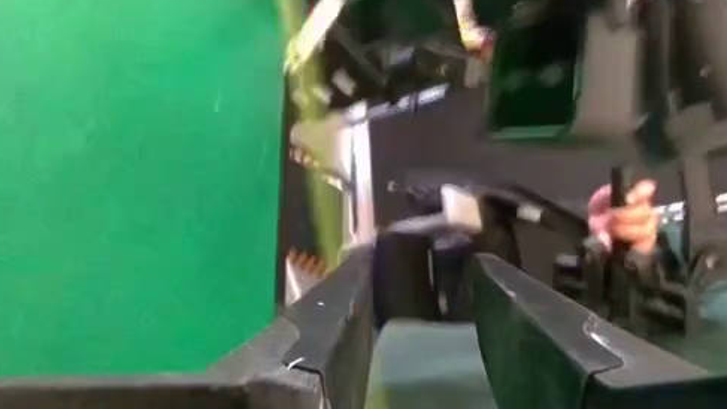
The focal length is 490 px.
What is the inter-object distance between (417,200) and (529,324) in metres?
1.284

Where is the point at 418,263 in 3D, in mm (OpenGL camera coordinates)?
(156, -166, -1371)

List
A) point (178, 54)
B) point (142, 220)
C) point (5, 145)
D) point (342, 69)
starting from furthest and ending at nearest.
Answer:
point (342, 69) > point (178, 54) > point (142, 220) > point (5, 145)

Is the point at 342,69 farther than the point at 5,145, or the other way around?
the point at 342,69

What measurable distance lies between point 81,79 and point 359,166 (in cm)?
213.4

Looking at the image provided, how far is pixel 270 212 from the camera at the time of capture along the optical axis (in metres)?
0.480

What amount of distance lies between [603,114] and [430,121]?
2.275m

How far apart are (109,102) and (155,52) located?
6.9 centimetres

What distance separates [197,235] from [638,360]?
1.210 ft

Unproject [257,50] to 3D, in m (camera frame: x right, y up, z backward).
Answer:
(-0.113, 0.166, -0.517)

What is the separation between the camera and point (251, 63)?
0.501 m

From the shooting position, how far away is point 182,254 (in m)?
0.373

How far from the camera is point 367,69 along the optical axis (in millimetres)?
737

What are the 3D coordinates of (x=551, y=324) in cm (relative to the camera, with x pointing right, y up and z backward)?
(2.8, -1.8, -7.0)

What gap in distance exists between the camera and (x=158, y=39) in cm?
39.4

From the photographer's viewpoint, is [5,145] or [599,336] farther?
[5,145]

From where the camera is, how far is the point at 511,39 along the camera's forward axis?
0.545 ft

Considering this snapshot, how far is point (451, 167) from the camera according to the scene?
2220 millimetres

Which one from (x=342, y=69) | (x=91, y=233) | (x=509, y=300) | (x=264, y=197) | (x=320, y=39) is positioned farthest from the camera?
(x=342, y=69)

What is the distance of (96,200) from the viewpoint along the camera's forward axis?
0.319 meters

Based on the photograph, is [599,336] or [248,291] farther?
[248,291]

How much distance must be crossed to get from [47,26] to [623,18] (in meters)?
0.335

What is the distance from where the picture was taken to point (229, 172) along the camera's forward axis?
0.439 meters
